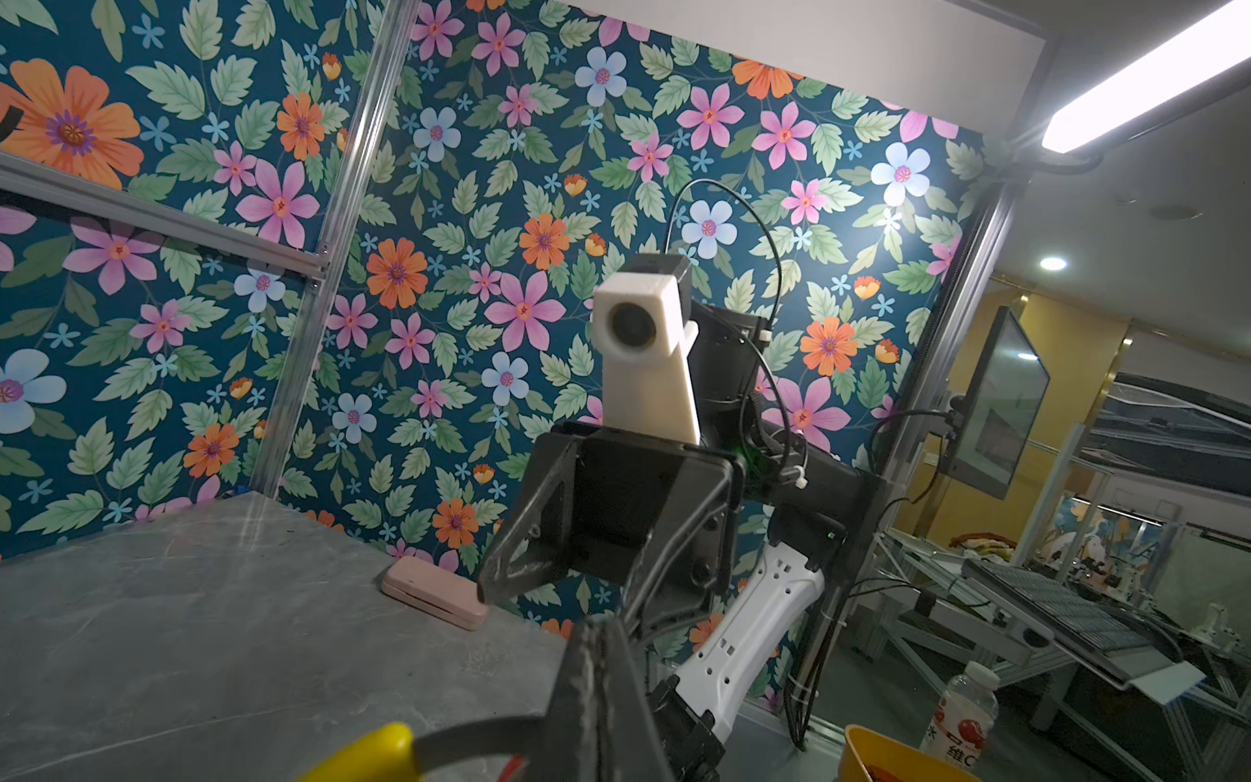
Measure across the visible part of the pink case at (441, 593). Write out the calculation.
True span ≈ 16.5 cm
Opposite edges: (388, 570), (487, 613)
Span in pixels = √((487 - 388)² + (613 - 570)²) = 108 px
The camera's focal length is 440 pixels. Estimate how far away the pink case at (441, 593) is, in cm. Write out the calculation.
Distance from the camera = focal length · true span / span in pixels = 440 · 16.5 / 108 = 67.2 cm
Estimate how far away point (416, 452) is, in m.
0.815
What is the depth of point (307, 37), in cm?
63.3
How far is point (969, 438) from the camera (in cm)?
56.6
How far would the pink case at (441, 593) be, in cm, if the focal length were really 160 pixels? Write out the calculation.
Distance from the camera = focal length · true span / span in pixels = 160 · 16.5 / 108 = 24.4 cm
